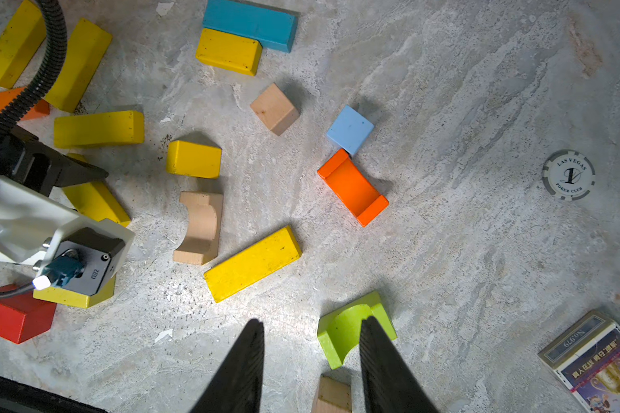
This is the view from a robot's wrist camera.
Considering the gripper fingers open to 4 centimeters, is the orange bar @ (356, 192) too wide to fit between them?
No.
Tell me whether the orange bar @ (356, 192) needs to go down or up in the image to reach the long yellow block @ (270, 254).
Down.
